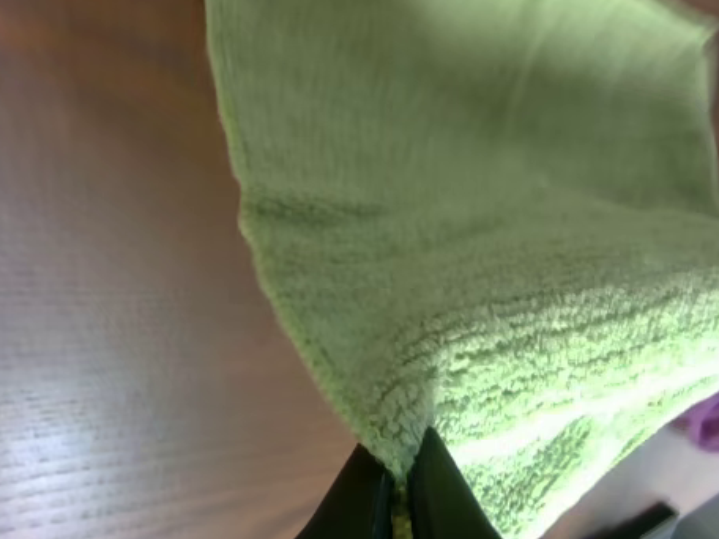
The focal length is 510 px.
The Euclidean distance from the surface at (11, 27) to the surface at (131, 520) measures 0.19 metres.
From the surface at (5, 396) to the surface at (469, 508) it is 0.17 metres.
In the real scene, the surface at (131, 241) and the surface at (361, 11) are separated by 0.12 metres, point to point.
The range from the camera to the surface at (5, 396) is 0.18 metres.
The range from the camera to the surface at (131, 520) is 0.22 metres.
